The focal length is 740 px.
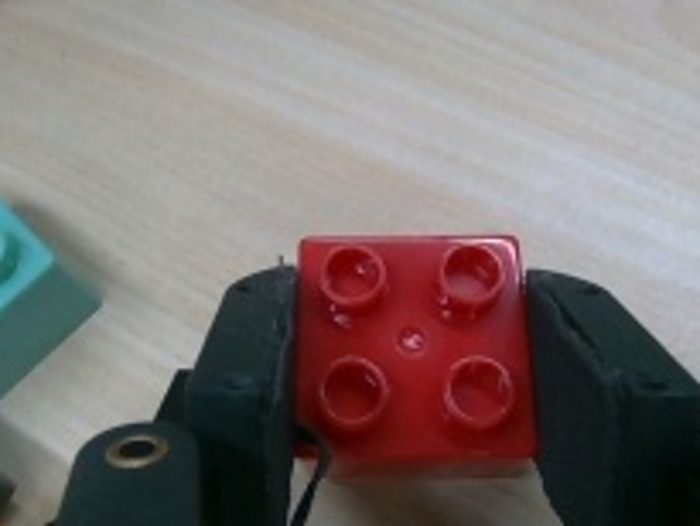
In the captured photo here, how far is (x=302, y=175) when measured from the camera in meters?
0.141

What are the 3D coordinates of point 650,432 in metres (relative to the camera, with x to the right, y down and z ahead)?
(0.028, 0.016, 0.068)

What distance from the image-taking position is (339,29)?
155mm

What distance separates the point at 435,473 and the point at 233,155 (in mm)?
72

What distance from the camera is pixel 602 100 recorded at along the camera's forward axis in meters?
0.142

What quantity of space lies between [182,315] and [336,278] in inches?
1.73

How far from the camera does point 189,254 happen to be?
0.136 metres

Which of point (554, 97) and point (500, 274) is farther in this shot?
point (554, 97)

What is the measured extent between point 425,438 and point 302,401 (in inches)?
0.61

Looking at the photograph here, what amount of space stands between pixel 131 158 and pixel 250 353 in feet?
0.271

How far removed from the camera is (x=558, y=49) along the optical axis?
148 mm

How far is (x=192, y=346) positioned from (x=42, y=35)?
0.274 feet

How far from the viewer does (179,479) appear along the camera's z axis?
0.064m

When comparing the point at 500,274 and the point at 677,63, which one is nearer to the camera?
the point at 500,274

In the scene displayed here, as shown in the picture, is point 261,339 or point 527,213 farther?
point 527,213

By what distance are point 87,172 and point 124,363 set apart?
42 mm

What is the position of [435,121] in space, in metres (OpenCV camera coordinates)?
(0.016, -0.027, 0.143)

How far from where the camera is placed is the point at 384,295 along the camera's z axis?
0.313 ft

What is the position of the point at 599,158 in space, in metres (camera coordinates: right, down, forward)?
(0.046, -0.019, 0.136)

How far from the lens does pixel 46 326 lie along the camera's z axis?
0.124 meters

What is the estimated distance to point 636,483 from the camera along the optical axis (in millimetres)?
70
